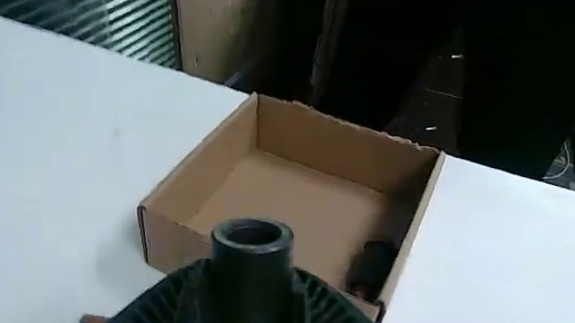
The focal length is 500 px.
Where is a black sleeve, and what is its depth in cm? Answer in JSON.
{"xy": [251, 293], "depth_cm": 12.3}
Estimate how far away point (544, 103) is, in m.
0.733
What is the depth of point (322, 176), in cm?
40.7
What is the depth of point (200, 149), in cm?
34.1
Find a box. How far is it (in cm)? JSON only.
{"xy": [191, 214], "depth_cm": 35.7}
